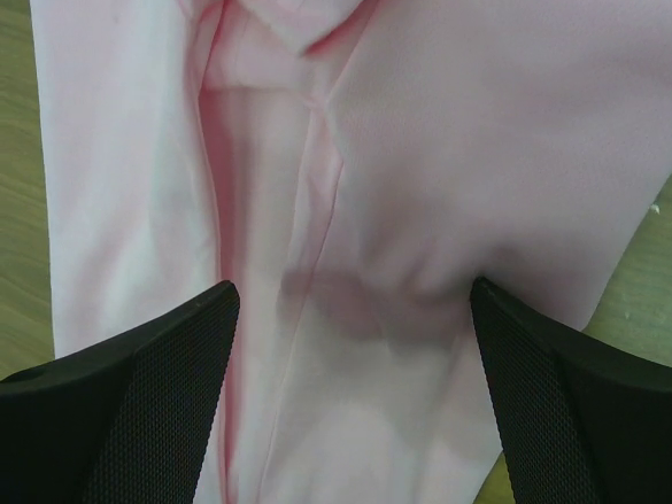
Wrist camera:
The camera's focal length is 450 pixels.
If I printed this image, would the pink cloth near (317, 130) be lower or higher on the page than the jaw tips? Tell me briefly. In the image, the pink cloth near (317, 130) appears higher than the jaw tips.
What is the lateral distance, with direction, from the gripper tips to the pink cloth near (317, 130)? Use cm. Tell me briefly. For the pink cloth near (317, 130): 1.1 cm left.
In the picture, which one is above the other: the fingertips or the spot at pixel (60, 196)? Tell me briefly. The spot at pixel (60, 196) appears above the fingertips in the picture.
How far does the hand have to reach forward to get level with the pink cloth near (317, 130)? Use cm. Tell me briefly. Close to 4.1 cm.
